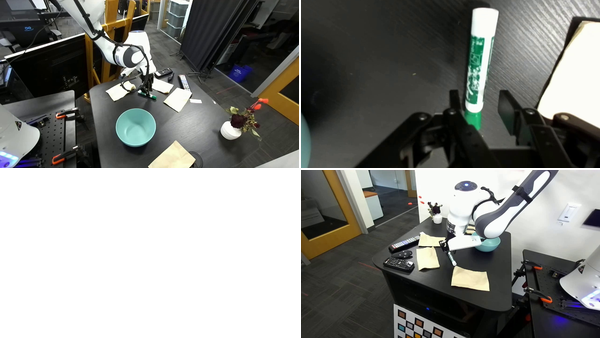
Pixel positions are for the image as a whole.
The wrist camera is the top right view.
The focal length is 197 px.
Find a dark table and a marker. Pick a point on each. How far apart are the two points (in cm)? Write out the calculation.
Dark table: at (389, 50), depth ≈ 17.0 cm
Marker: at (481, 61), depth ≈ 15.9 cm
Gap in the image plane ≈ 7.8 cm
Depth gap = 17.0 − 15.9 = 1.1 cm
Total distance = √(gap in the image plane² + depth gap²) = √(7.8² + 1.1²) = 7.9 cm
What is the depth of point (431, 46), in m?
0.169
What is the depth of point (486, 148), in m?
0.086
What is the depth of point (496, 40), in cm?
16.6
